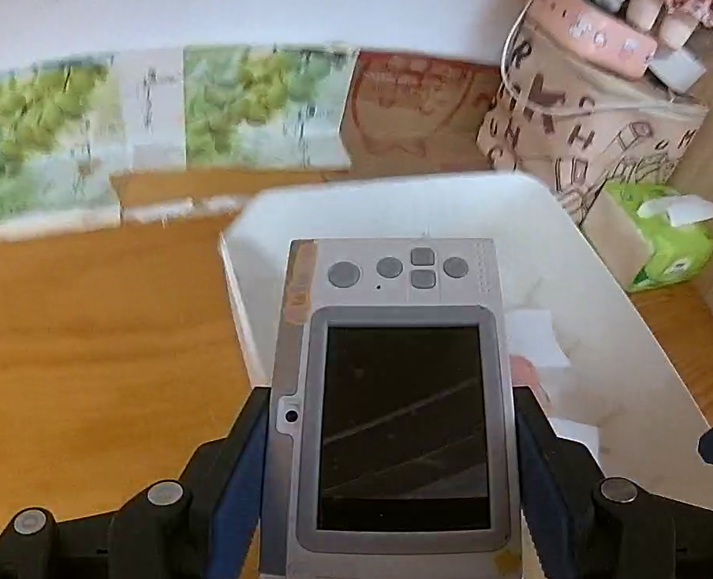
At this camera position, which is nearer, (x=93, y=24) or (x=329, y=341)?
(x=329, y=341)

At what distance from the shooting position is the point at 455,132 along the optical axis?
20.85 inches

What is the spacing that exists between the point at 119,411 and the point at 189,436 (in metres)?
0.05

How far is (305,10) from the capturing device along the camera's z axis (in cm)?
36.7

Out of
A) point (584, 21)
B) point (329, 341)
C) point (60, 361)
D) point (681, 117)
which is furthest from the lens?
point (681, 117)

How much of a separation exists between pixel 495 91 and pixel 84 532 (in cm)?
54.3

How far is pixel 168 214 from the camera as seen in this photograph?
1.256 ft

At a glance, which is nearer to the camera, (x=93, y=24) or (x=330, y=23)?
(x=93, y=24)

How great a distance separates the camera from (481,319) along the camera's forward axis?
0.12 meters

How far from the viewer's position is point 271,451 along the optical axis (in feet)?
0.34

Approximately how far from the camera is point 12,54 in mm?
298

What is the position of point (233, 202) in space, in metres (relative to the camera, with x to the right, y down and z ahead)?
(-0.107, -0.075, 0.407)

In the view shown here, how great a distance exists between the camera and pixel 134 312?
323 millimetres

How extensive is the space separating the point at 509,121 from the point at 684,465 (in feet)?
1.19

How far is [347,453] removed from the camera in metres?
0.10

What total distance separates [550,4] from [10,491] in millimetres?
565

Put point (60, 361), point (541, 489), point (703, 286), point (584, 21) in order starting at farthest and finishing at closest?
1. point (703, 286)
2. point (584, 21)
3. point (60, 361)
4. point (541, 489)

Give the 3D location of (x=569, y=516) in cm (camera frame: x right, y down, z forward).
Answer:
(3.5, 3.9, 7.0)

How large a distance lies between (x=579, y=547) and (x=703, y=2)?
464 millimetres

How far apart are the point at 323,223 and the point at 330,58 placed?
0.18 m

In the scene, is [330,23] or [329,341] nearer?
[329,341]

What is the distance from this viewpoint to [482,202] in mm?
363

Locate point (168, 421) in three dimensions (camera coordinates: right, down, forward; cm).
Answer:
(-11.9, 8.3, 28.2)
